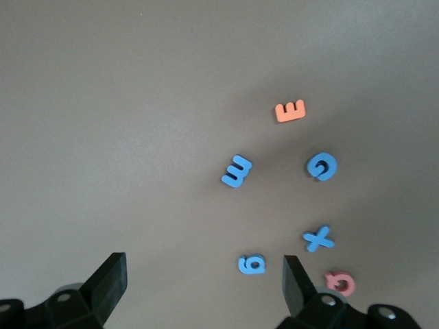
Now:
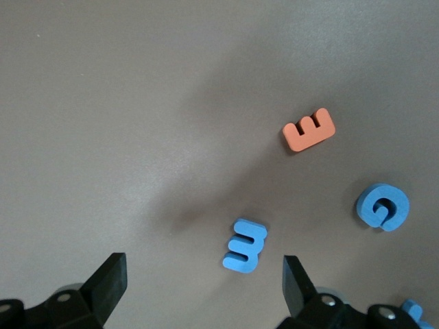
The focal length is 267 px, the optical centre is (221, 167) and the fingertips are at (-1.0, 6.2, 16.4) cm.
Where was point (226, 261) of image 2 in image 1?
[223, 177]
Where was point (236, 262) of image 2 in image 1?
[230, 179]
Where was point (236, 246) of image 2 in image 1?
[231, 170]
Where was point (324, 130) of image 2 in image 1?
[298, 113]
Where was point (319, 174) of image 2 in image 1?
[290, 139]
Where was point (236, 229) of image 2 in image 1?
[234, 160]
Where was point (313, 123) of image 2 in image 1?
[293, 107]
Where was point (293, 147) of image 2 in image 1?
[279, 119]
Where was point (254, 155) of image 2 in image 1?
[255, 119]
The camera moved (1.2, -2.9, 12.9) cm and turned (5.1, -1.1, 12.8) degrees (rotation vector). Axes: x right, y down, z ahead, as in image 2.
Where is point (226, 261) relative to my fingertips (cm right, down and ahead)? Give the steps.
In image 1: (223, 177)
Lens distortion: small
Without the rotation = (223, 177) rotated by (-5.1, 1.1, -12.8) degrees = (233, 199)
Shift in y = 199 - 261 = -62 px
Pixels from centre = 199 - 167 = 32 px
Depth = (focal length * move down - pixels from centre * move ahead) / shift = (267 * (-2.9) - 32 * 12.9) / (-62) = (-774.3 - 412.8) / (-62) = -1187.1 / (-62) = 19.1 cm
Right of the camera = (x - centre x) * depth / focal length = (226 - 221) * 19.1 / 267 = 0.4 cm
Down from the camera = (y - centre y) * depth / focal length = (261 - 167) * 19.1 / 267 = 6.7 cm
From the fingertips = (right, down, depth) - fingertips = (0.4, 6.7, 19.1) - (-1.0, 6.2, 16.4) = (1.4, 0.5, 2.7) cm
If I closed now, would that point be between the fingertips? no
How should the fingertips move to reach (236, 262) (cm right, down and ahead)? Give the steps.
In image 1: (230, 179)
Lens distortion: small
Without the rotation = (230, 179) rotated by (-5.1, 1.1, -12.8) degrees = (240, 200)
Shift in y = 200 - 262 = -62 px
Pixels from centre = 200 - 167 = 33 px
Depth = (focal length * move down - pixels from centre * move ahead) / shift = (267 * (-2.9) - 33 * 12.9) / (-62) = (-774.3 - 425.7) / (-62) = -1200 / (-62) = 19.4 cm
Right of the camera = (x - centre x) * depth / focal length = (236 - 221) * 19.4 / 267 = 1.1 cm
Down from the camera = (y - centre y) * depth / focal length = (262 - 167) * 19.4 / 267 = 6.9 cm
From the fingertips = (right, down, depth) - fingertips = (1.1, 6.9, 19.4) - (-1.0, 6.2, 16.4) = (2.1, 0.7, 3.0) cm
If I closed now, would that point be between the fingertips? no
